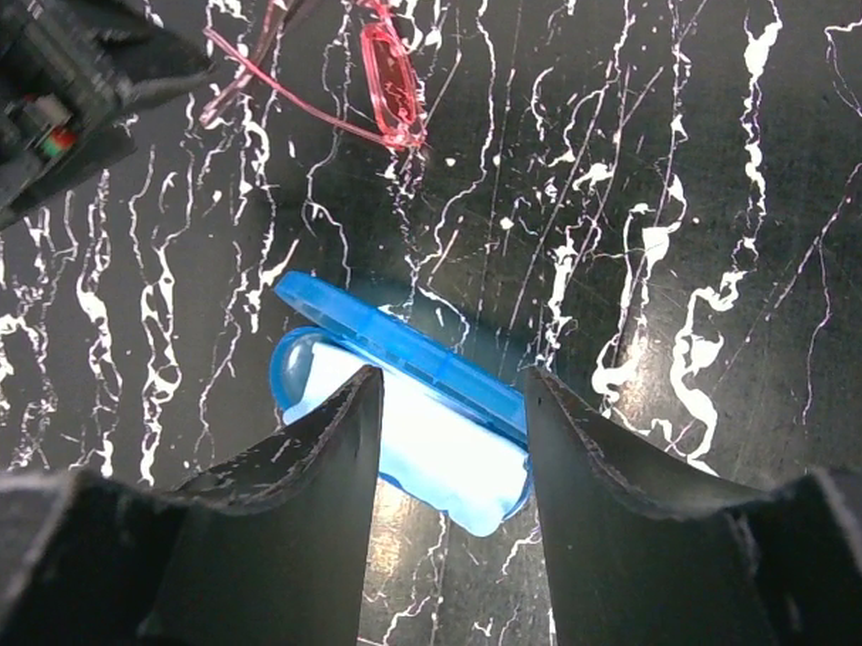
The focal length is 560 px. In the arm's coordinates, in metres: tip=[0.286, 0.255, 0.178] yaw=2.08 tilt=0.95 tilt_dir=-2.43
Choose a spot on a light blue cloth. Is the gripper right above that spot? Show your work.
Light blue cloth: at (457, 467)
Spot straight below the gripper: (537, 360)
Offset right in the picture ≈ -0.040 m
Offset up in the picture ≈ -0.055 m
Picture right, in the arm's axes = (cos(yaw), sin(yaw)) = (cos(2.08), sin(2.08)) = (-0.487, 0.873)
Picture up, in the arm's axes = (-sin(yaw), cos(yaw)) = (-0.873, -0.487)
Move = offset right × picture right + offset up × picture up = -0.040 × (-0.487, 0.873) + (-0.055) × (-0.873, -0.487) = (0.067, -0.008) m
Goal = tip + move = (0.286, 0.255) + (0.067, -0.008) = (0.353, 0.247) m
Distance to move = √(0.067² + (-0.008)²) = 0.067 m
Lined up (within 0.02 m)? 0.067 ≥ 0.02, so no
